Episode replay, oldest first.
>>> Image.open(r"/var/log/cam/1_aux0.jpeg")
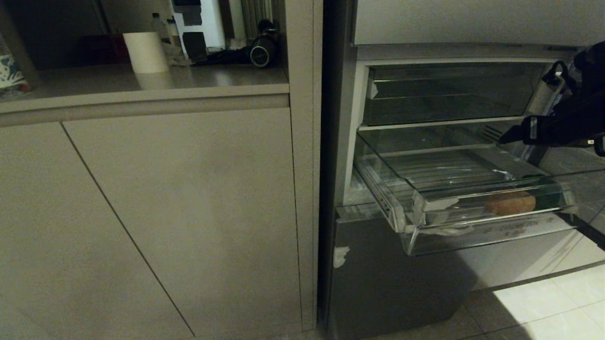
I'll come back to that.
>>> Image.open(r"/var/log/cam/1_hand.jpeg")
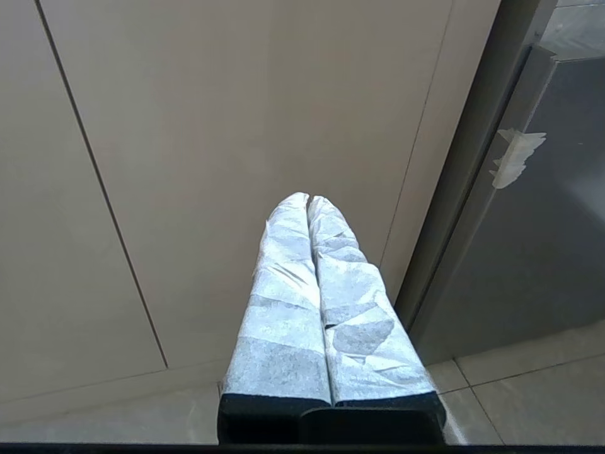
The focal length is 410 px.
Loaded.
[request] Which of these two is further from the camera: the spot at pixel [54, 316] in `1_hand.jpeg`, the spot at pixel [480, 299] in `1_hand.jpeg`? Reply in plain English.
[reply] The spot at pixel [480, 299] in `1_hand.jpeg` is the more distant one.
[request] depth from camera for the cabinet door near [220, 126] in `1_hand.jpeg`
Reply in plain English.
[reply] Approximately 57.3 cm.
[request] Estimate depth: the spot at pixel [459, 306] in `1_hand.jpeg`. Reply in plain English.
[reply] Looks like 90.1 cm.
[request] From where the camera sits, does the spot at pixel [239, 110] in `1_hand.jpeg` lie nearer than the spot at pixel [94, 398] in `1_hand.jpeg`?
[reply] yes
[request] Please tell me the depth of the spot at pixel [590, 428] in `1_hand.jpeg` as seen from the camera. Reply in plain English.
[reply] It's roughly 100.2 cm from the lens.
